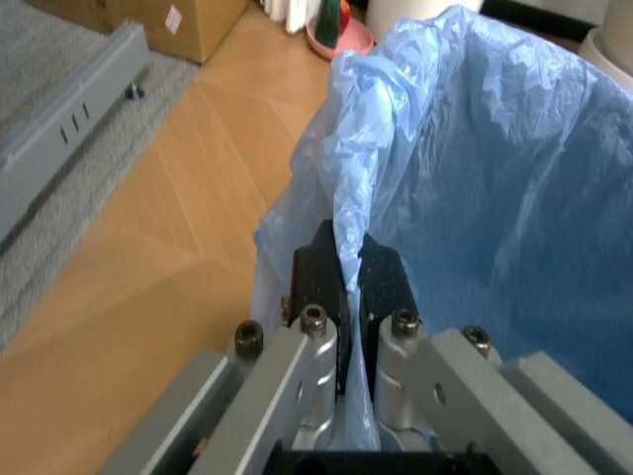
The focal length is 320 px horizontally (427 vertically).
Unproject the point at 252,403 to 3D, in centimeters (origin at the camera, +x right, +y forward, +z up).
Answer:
(-1.4, 7.2, -2.7)

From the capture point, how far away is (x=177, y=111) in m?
0.736

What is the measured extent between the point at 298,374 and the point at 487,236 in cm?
17.8

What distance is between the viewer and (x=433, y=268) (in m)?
0.226

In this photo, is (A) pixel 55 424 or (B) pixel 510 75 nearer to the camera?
(B) pixel 510 75

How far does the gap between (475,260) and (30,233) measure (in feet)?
2.133

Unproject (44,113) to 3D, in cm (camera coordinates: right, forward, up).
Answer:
(-45.2, 53.2, 16.0)

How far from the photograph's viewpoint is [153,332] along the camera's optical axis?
0.470m

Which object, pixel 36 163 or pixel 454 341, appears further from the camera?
pixel 36 163

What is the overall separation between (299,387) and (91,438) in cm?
44.2

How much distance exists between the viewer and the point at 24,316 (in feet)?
1.479

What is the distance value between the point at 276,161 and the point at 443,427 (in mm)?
650

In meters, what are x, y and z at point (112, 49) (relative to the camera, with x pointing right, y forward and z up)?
(-0.416, 0.655, 0.295)

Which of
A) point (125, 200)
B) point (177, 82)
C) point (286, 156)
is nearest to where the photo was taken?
point (125, 200)

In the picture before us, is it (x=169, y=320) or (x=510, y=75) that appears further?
(x=169, y=320)

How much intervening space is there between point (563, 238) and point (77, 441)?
518mm

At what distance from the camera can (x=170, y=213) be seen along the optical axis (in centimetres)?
58.7

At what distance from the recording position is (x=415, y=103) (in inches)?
5.64

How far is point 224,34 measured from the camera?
0.904m

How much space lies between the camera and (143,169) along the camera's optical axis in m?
0.630

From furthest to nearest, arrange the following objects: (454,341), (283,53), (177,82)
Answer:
(283,53), (177,82), (454,341)

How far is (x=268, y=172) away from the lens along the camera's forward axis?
67.7 cm

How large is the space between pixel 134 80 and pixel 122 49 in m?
0.105
